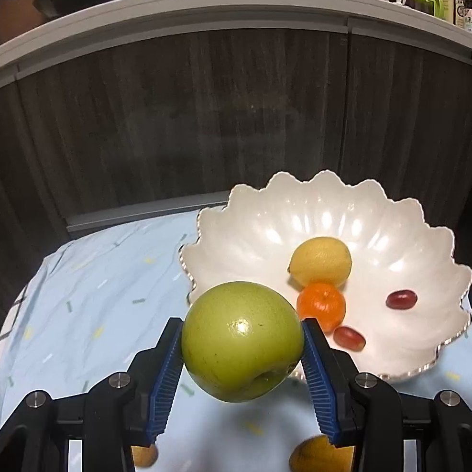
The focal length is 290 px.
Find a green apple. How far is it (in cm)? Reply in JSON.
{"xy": [242, 341], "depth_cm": 9.1}
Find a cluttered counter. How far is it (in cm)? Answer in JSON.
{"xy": [169, 4], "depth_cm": 30.8}
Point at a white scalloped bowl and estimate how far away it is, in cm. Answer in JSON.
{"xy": [403, 231], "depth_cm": 31.6}
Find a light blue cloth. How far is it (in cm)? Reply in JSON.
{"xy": [93, 288], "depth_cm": 32.0}
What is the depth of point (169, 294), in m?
0.31
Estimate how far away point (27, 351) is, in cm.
24.5
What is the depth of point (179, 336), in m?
0.10
